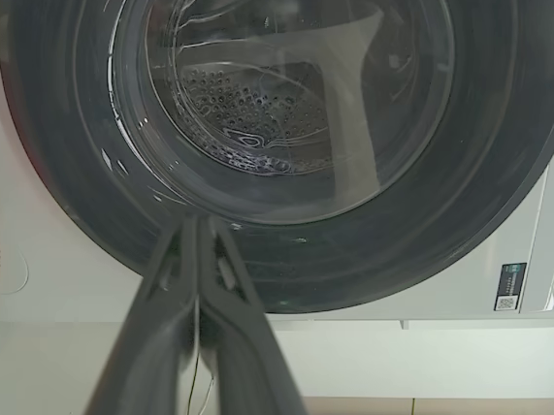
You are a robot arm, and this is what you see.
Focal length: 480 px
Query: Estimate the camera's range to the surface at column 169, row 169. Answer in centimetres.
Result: 48.1 cm
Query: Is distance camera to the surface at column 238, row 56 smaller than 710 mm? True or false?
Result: true
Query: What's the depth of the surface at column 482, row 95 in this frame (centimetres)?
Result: 38.5 cm
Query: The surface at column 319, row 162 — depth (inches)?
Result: 19.1 in
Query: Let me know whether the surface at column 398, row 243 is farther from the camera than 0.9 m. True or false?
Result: false
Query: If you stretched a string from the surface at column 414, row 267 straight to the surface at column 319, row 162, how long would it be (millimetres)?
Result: 131 mm
